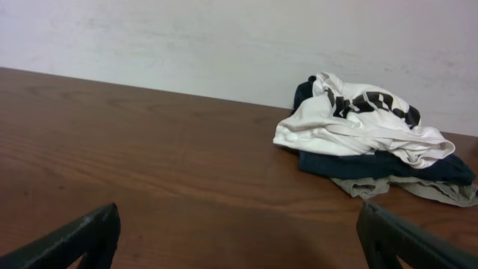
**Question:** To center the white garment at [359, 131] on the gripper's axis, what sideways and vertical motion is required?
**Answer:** Move 19 cm right and 8 cm down.

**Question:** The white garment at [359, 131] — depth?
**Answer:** Approximately 37 cm.

